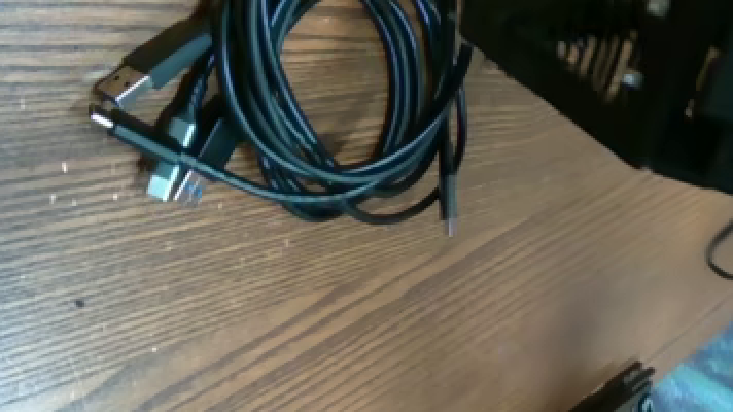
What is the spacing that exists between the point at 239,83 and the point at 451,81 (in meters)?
0.104

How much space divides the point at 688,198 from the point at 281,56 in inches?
18.20

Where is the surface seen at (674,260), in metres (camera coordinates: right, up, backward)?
(0.290, -0.051, -0.614)

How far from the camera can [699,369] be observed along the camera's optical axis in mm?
1017

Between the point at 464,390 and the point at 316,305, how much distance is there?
0.161m

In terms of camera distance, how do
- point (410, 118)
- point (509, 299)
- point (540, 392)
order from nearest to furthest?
point (410, 118)
point (509, 299)
point (540, 392)

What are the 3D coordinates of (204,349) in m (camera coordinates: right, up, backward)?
(-0.066, -0.059, -0.275)

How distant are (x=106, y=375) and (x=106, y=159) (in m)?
0.082

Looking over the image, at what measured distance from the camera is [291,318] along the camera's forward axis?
302 mm

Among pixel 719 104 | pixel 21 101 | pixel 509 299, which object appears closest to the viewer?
pixel 719 104

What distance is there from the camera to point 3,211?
0.685ft

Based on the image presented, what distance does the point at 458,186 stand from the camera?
0.357 metres

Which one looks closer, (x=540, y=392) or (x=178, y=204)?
(x=178, y=204)

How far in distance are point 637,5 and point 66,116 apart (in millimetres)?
179

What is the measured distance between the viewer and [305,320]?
1.013 ft

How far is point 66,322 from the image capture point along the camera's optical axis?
23.2 centimetres

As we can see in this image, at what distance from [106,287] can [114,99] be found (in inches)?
2.63

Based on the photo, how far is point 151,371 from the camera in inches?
10.26

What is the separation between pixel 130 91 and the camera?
0.216 m

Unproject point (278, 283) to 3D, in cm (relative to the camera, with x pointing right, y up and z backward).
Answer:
(-3.8, -3.4, -29.2)

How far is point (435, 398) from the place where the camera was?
404 mm

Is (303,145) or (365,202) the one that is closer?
(303,145)

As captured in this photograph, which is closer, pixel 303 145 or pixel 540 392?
pixel 303 145
